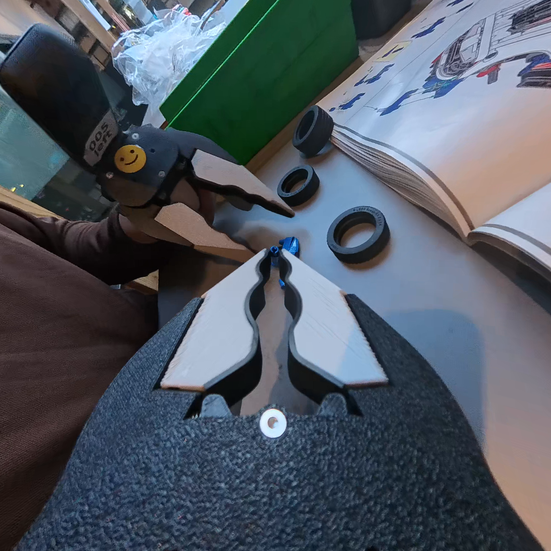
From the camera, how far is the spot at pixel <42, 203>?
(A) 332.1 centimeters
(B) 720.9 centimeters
(A)

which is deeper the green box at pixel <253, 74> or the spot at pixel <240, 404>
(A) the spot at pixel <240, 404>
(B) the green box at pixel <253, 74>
(B)

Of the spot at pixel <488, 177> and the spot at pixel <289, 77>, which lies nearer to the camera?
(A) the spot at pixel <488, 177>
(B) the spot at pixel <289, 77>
(A)

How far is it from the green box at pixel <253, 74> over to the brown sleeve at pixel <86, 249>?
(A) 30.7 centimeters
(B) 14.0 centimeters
(A)

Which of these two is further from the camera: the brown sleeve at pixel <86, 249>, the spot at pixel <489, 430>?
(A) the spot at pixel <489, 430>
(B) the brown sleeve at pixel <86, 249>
(B)

